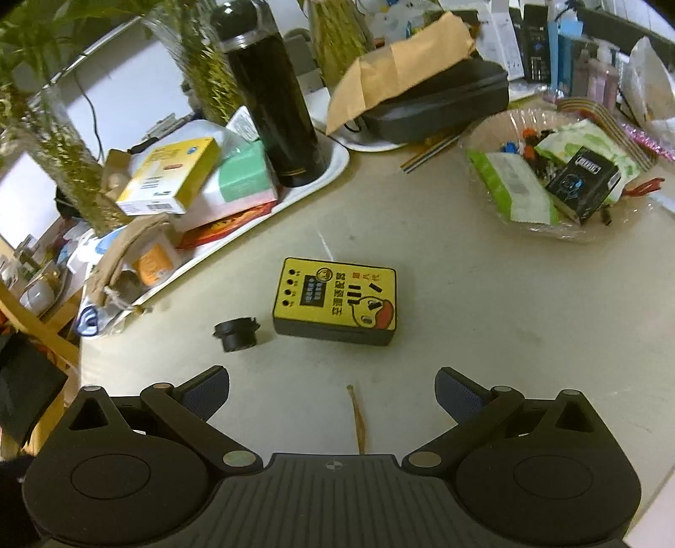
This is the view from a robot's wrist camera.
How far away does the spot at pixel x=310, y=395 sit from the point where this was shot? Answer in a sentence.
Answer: Seen from the camera, the spot at pixel x=310, y=395 lies at a depth of 22.8 cm.
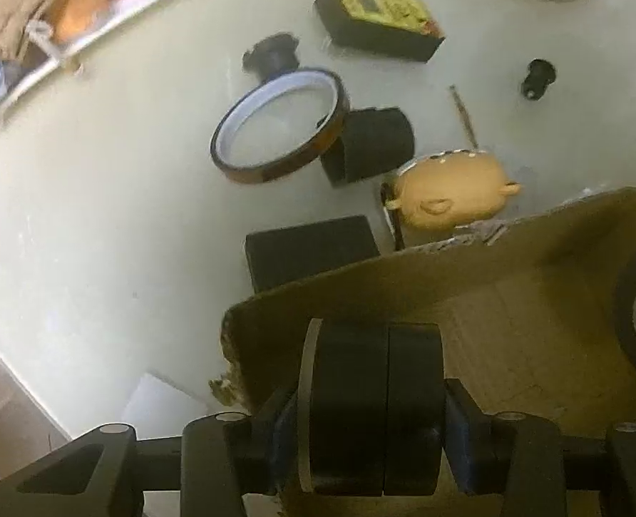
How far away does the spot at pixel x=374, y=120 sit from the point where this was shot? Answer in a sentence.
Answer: Seen from the camera, the spot at pixel x=374, y=120 lies at a depth of 29.6 cm.
